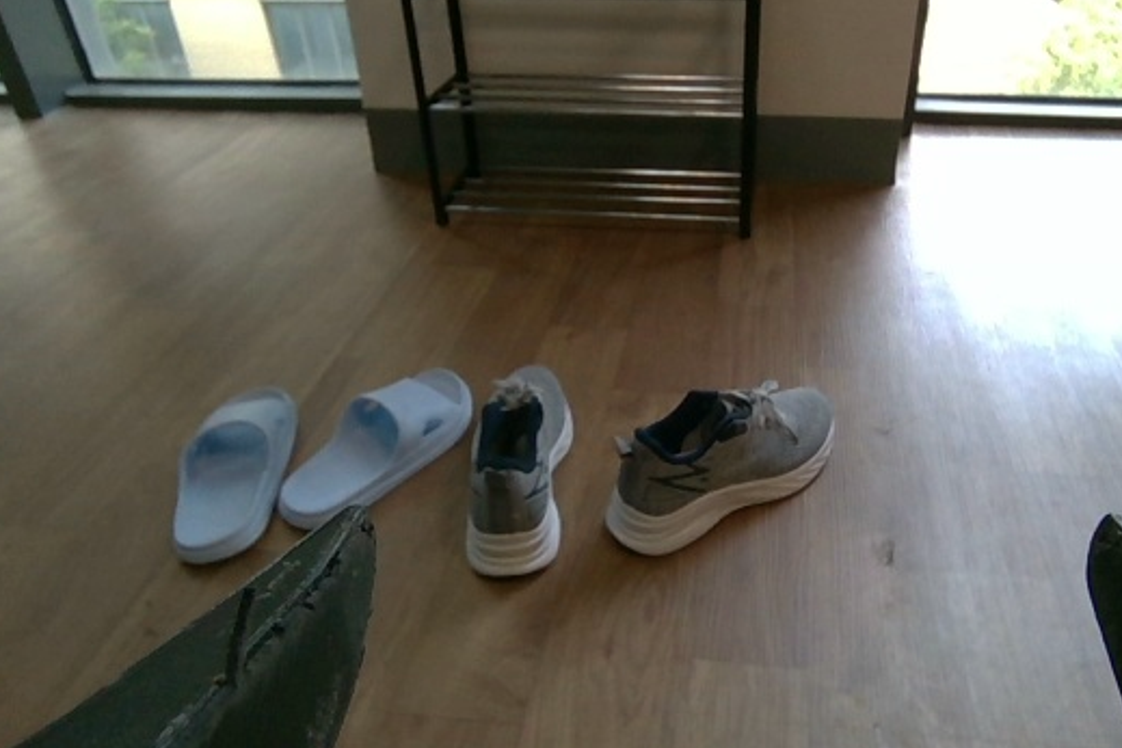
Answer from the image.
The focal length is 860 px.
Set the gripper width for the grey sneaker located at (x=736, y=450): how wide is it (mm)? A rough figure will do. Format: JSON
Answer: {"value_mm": 112}
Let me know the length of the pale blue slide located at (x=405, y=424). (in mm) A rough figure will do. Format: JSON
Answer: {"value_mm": 220}
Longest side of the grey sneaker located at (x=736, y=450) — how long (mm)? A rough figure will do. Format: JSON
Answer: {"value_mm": 246}
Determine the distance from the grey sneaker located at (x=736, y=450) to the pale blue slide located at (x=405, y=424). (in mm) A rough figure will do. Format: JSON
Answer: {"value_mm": 329}
